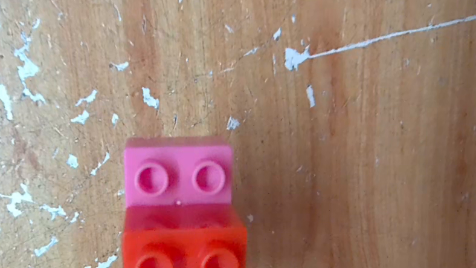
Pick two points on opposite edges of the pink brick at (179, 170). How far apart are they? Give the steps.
Real size ≈ 3.1 cm
Edges: (124, 172), (232, 170)
Size in the image = √((232 - 124)² + (172 - 170)²) = 108 px
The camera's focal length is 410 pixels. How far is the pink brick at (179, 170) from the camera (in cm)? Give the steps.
Depth = focal length × real size / size in the image = 410 × 3.1 / 108 = 11.8 cm
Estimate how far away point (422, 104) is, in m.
0.219
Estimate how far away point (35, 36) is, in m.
0.193
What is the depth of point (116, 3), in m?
0.193
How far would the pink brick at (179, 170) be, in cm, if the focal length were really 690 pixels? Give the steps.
Depth = focal length × real size / size in the image = 690 × 3.1 / 108 = 19.8 cm
